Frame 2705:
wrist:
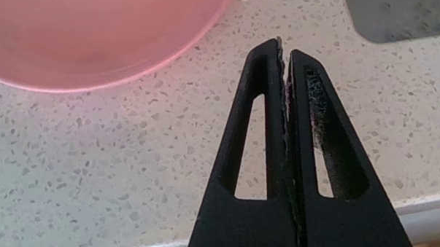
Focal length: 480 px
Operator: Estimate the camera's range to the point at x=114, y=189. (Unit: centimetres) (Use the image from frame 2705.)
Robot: Approx. 27 cm.
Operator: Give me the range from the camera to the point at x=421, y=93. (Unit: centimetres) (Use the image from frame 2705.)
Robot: Approx. 28 cm.
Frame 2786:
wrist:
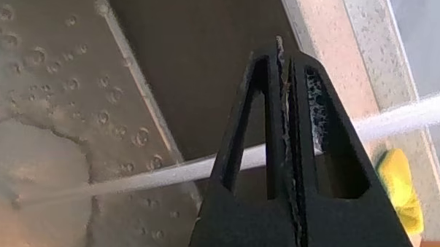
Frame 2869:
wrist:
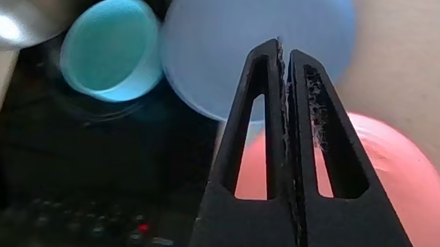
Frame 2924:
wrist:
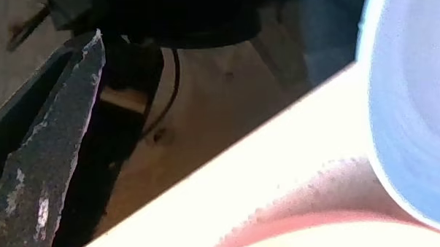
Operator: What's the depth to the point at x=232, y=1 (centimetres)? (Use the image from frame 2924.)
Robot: Approx. 16 cm.
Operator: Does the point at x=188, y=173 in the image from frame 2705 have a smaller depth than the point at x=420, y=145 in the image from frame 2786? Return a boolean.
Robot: True
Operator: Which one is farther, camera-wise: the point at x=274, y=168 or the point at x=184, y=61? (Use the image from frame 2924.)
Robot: The point at x=274, y=168.
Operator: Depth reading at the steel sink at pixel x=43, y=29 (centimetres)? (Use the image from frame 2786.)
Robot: Approx. 46 cm.
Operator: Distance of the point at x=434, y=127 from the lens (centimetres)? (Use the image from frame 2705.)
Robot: Approx. 27 cm.
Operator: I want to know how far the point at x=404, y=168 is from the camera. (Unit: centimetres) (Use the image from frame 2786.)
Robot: Approx. 53 cm.
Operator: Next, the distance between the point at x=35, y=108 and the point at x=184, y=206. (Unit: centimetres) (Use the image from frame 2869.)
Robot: Approx. 24 cm.
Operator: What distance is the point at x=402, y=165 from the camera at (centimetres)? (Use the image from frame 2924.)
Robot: Approx. 19 cm.
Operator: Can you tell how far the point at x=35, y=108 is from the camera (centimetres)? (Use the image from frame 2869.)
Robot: Approx. 59 cm.
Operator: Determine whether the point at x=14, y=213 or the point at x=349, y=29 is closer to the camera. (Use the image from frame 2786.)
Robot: The point at x=14, y=213.
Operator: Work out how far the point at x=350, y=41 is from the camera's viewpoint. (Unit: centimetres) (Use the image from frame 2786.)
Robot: Approx. 51 cm.
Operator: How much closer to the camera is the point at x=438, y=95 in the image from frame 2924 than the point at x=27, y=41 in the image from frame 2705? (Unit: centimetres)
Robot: 11 cm.
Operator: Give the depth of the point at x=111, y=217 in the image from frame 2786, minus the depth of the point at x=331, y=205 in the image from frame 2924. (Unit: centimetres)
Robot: 27 cm.
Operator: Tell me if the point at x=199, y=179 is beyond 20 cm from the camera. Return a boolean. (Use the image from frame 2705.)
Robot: True
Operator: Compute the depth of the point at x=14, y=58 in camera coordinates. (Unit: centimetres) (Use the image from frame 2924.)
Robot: Approx. 16 cm.
